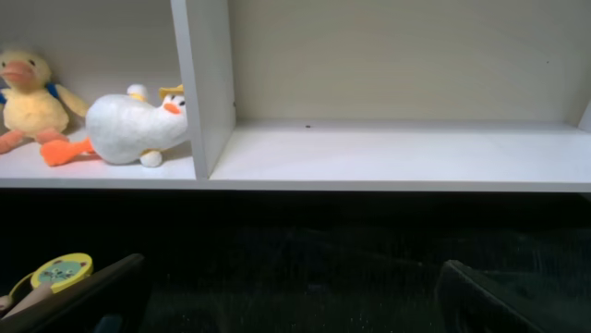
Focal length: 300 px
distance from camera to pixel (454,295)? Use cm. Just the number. 8.6
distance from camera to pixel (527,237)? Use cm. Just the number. 35.7
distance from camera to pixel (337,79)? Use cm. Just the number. 45.0
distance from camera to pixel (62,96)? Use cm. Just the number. 40.0
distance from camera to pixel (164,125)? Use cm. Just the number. 33.2
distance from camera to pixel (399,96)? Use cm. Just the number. 46.3
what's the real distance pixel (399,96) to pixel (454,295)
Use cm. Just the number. 42.1
